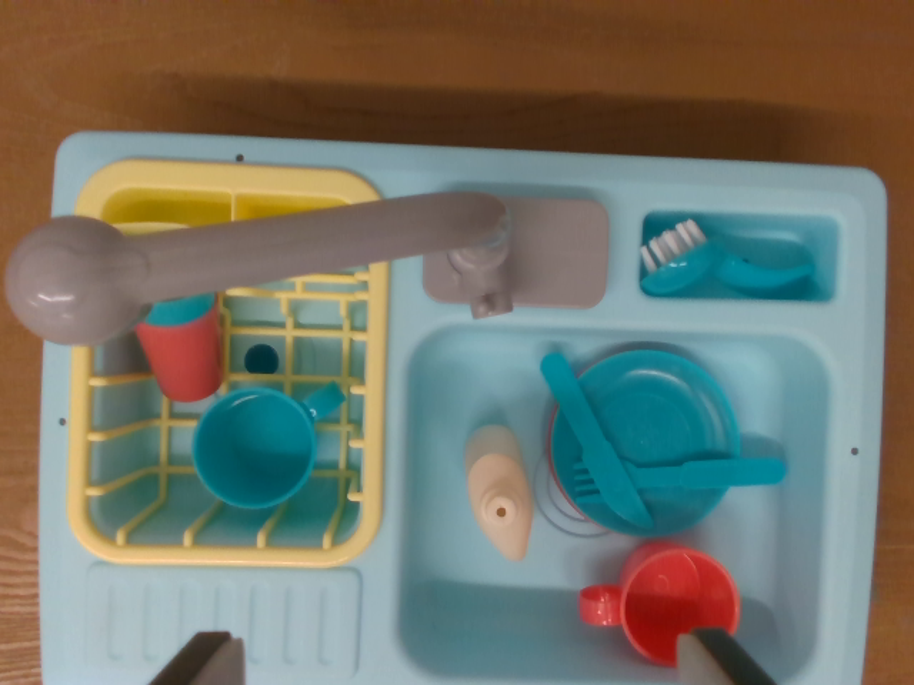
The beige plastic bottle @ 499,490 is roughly three centimetres across.
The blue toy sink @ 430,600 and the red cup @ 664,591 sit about thirteen centimetres from each other.
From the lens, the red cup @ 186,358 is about forty-three centimetres away.
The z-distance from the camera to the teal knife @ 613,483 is forty-six centimetres.
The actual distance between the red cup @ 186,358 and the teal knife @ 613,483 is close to twenty-three centimetres.
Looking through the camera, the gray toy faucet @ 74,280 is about twenty-one centimetres away.
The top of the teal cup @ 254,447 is eight centimetres above the table.
